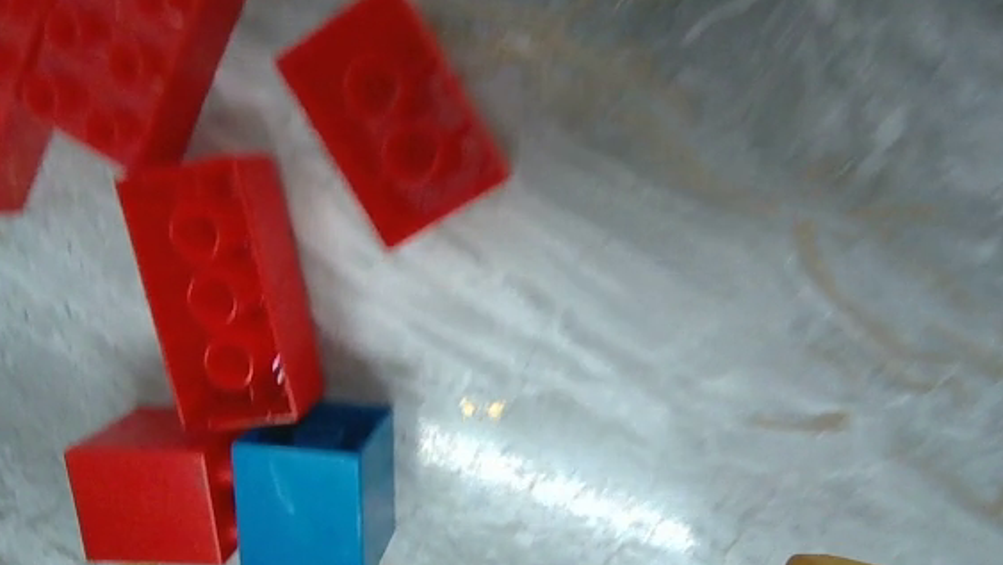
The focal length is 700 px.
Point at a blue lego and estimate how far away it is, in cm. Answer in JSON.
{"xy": [316, 474], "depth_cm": 16.2}
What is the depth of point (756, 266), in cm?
16.6
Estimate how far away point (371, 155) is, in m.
0.152
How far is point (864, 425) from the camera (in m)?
0.171
